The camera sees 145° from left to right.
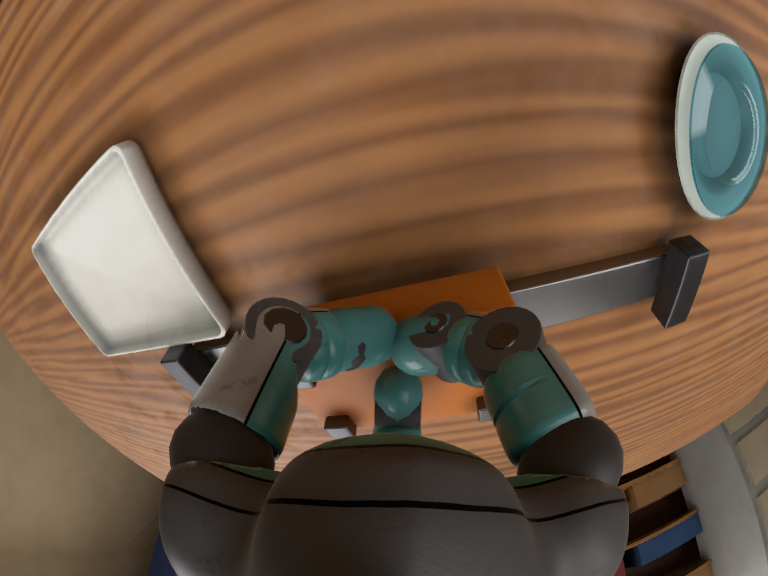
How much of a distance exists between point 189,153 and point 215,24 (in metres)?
0.069

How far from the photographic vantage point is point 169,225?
14.1cm

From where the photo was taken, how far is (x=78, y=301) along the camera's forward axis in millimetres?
193

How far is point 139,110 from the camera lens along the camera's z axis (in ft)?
0.356

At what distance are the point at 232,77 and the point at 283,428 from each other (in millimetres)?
145

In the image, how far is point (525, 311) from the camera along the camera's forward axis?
8.0 cm

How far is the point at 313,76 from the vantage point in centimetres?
10.8

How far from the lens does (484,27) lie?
91 mm

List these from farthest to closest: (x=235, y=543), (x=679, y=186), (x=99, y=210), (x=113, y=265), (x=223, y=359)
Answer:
(x=113, y=265), (x=99, y=210), (x=679, y=186), (x=223, y=359), (x=235, y=543)

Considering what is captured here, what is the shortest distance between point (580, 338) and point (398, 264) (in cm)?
15.3

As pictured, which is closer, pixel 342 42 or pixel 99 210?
pixel 342 42

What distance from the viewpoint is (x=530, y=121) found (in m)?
0.115

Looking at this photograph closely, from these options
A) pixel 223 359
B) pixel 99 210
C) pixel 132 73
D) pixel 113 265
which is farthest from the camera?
pixel 113 265

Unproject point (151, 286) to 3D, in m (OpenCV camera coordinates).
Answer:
(-0.170, -0.001, 0.177)

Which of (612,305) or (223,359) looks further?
(612,305)

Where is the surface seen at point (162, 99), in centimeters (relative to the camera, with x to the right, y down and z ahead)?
(-11.6, -9.9, 10.7)

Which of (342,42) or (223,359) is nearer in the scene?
(223,359)

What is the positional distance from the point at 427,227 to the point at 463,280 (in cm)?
3.3

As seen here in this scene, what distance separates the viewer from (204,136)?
12.2 cm

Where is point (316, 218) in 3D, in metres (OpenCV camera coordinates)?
(-0.034, -0.035, 0.150)

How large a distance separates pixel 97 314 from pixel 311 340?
286 mm

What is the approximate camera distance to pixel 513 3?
0.081m

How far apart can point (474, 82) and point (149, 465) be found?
101.7cm
